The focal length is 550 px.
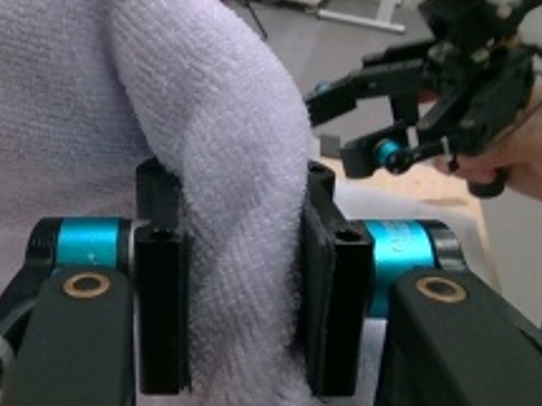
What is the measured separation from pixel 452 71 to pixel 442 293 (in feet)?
0.967

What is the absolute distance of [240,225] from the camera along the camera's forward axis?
8.9 centimetres

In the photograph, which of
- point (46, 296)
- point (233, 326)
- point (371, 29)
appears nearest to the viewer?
point (46, 296)

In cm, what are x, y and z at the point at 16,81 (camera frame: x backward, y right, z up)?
(-10.4, -5.2, 2.5)

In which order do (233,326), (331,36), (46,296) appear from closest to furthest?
(46,296)
(233,326)
(331,36)

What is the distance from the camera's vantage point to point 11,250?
12.0cm

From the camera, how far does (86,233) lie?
81 mm

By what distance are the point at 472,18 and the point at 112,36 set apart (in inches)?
11.38

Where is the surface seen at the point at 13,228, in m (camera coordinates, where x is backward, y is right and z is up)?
(-0.113, -0.056, -0.006)

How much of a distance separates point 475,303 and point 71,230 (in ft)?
0.184

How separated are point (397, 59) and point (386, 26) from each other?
3.022m

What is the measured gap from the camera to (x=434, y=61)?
1.170 feet

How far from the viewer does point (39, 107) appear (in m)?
0.101

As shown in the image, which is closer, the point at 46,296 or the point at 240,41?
the point at 46,296

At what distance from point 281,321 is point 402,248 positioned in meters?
0.021

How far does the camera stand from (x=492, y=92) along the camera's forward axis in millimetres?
326

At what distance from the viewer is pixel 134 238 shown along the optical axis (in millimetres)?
79

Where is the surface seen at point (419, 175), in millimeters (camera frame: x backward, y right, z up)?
(-510, 128, 25)

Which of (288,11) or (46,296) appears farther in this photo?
(288,11)

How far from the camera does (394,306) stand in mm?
76

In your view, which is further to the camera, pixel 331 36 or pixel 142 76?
pixel 331 36

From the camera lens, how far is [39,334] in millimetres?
59

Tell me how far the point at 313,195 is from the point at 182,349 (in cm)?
3.3
